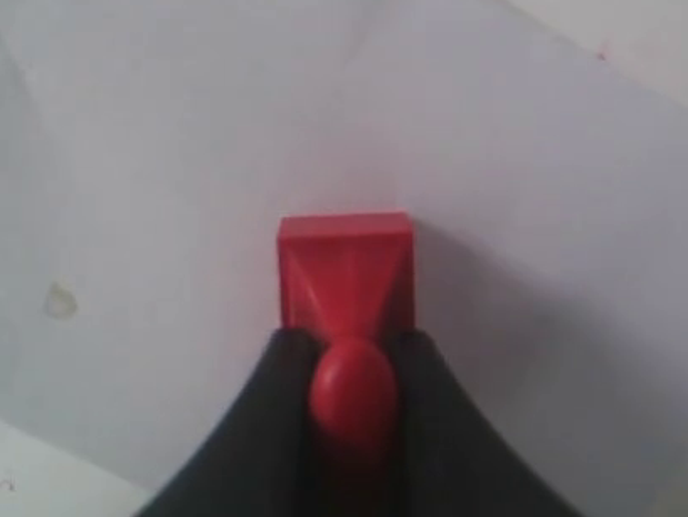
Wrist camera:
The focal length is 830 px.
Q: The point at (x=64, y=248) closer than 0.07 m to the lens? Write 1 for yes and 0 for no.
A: 0
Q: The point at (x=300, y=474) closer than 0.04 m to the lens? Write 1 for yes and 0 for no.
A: 0
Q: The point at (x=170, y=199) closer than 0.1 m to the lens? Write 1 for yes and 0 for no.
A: 0
